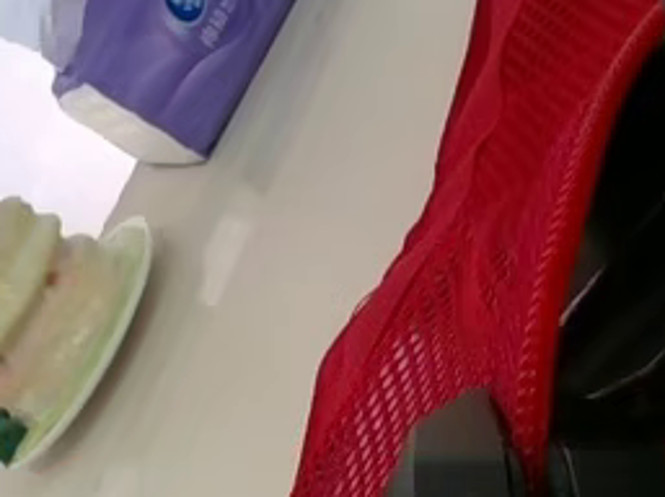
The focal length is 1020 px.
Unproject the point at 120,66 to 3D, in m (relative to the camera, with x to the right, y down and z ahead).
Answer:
(-0.089, -0.077, 0.452)

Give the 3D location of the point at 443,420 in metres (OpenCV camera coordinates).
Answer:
(0.010, 0.015, 0.088)

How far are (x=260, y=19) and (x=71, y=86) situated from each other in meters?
0.089

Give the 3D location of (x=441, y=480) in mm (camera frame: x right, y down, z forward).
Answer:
(8, 17, 73)

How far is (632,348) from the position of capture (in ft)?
0.370

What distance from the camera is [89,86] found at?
45.1cm

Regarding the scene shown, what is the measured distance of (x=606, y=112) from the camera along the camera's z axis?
10.1 centimetres

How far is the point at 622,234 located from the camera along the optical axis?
10.8 cm

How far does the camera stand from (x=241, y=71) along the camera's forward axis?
1.538ft

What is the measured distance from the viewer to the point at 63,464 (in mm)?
408

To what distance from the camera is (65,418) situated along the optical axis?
1.319 ft

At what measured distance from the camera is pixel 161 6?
1.493 ft

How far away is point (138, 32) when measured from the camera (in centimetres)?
45.4
